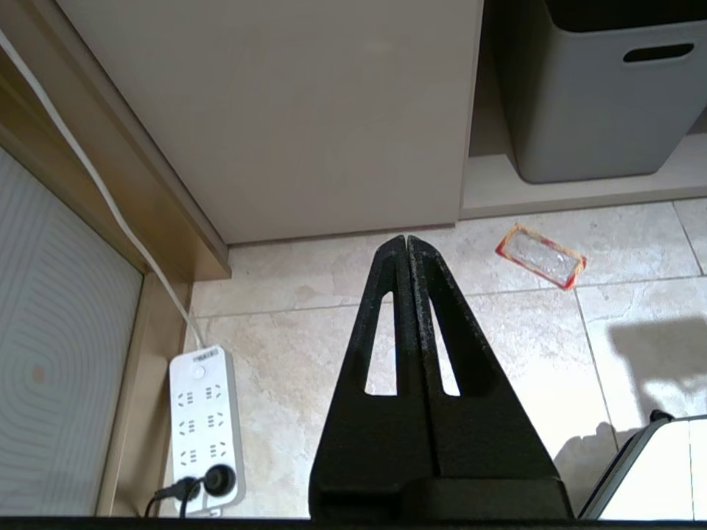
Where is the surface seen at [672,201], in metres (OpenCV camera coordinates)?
(0.528, -0.106, 0.778)

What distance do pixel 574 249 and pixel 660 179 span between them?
180 millimetres

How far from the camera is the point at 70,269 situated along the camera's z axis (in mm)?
565

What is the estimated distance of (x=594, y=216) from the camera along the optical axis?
2.570 ft

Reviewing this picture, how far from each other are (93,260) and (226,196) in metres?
0.20

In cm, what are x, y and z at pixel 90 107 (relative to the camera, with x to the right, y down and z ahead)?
(-27.6, -16.6, 50.6)

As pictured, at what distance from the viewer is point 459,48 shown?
1.677ft

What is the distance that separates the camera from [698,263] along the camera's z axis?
723mm

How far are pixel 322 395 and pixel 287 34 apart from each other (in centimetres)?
48.4

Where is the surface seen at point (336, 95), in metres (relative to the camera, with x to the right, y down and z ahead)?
(-0.021, -0.198, 0.561)

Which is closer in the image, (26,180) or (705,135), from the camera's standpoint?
(26,180)

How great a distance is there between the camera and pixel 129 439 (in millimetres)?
631

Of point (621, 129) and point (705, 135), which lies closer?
point (621, 129)

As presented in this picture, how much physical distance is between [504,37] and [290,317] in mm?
557

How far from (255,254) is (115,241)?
239mm

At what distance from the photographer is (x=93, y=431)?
58.1 centimetres

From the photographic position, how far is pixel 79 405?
0.56 m

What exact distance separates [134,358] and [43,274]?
0.19 meters

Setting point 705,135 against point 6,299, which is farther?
point 705,135

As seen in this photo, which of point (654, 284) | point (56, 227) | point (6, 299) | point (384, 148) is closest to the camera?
point (6, 299)

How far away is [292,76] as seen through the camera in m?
0.53

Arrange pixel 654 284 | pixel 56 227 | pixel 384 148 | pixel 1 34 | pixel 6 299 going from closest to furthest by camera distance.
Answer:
1. pixel 1 34
2. pixel 6 299
3. pixel 56 227
4. pixel 384 148
5. pixel 654 284

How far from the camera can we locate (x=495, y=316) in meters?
0.73
